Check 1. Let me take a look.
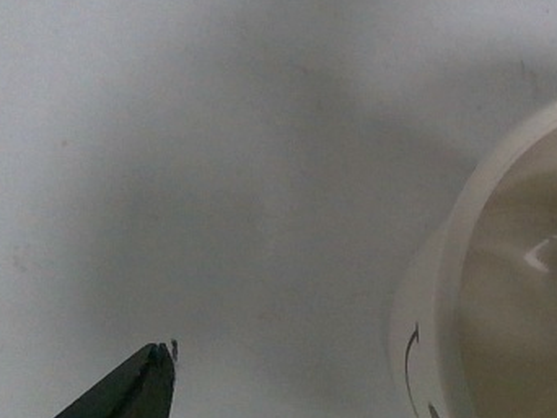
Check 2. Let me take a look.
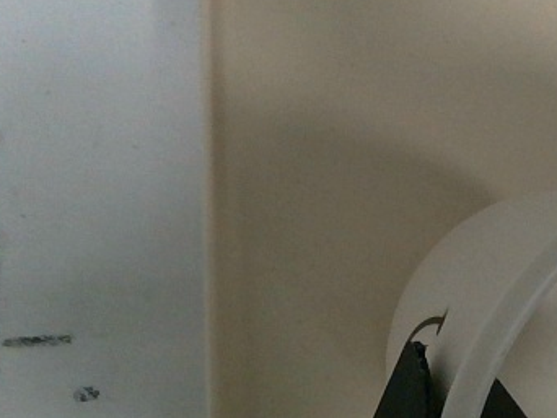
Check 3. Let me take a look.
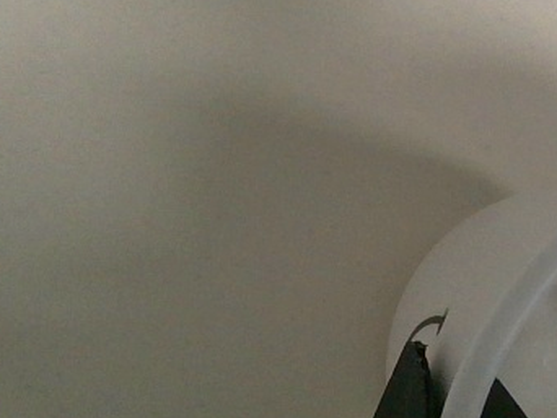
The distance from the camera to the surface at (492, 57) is 18.2 cm.
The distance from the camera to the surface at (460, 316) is 8.6 cm.
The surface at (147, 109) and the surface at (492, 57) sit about 9.7 cm from each other.
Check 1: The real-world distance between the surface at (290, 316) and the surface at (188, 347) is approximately 3.0 cm.
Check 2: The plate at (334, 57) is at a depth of 19.2 cm.
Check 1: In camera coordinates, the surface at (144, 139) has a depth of 20.4 cm.
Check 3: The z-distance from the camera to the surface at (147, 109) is 16.4 cm.
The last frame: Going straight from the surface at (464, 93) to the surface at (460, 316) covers 10.7 cm.
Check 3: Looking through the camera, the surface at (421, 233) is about 16.7 cm away.
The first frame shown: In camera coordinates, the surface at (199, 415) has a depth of 18.3 cm.
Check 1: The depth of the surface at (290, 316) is 19.0 cm.
